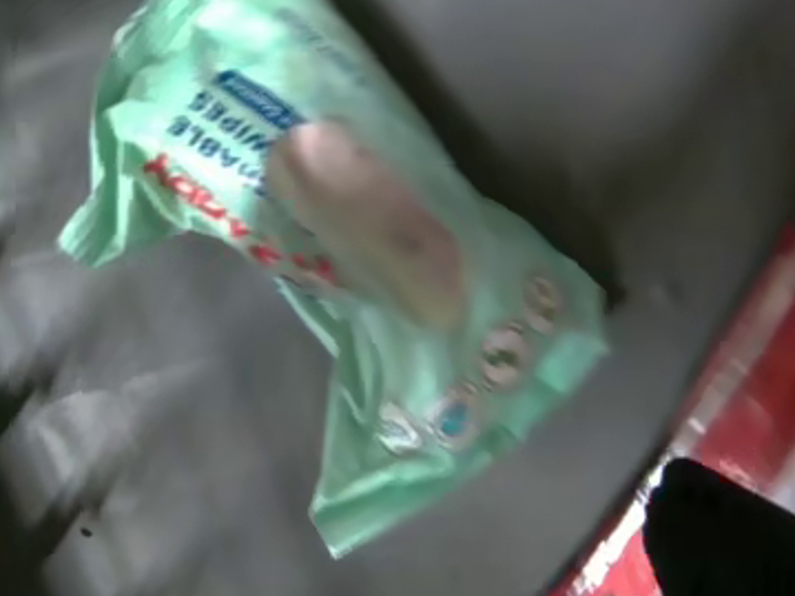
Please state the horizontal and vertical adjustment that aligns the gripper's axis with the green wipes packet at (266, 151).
0.6cm left and 2.5cm up
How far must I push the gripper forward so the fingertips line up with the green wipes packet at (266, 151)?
around 6.7cm
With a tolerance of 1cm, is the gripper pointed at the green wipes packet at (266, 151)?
no
